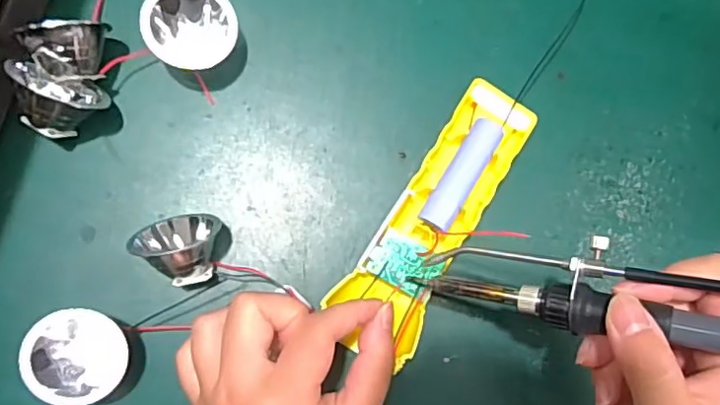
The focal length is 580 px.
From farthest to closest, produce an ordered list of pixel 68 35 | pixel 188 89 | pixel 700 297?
1. pixel 188 89
2. pixel 68 35
3. pixel 700 297

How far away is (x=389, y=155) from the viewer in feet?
1.099

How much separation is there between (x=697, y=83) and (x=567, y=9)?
0.095 m

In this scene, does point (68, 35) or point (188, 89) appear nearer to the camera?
point (68, 35)

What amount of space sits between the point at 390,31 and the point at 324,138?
0.074 m

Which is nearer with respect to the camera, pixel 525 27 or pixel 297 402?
pixel 297 402

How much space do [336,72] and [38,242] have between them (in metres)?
0.182

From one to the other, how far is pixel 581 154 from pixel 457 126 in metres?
0.081

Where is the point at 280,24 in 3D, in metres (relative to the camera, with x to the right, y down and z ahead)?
(-0.044, -0.100, 0.343)

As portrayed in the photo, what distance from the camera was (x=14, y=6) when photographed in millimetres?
323

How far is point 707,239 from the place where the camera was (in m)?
0.336

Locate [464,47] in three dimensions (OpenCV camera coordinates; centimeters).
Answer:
(6.2, -9.0, 34.3)

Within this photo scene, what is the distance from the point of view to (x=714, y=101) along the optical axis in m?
0.350

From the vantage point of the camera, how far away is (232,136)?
0.331m

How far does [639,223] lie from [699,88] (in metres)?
0.097

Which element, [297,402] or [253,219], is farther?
[253,219]

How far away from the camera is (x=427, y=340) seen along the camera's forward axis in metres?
0.322

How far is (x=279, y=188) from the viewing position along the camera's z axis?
0.329 metres

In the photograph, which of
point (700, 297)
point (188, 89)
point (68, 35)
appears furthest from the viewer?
point (188, 89)

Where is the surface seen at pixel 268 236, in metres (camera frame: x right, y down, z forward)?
(-0.049, 0.020, 0.325)

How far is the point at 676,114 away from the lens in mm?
348

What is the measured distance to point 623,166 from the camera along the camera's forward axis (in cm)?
34.1

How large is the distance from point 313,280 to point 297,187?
5.2 cm
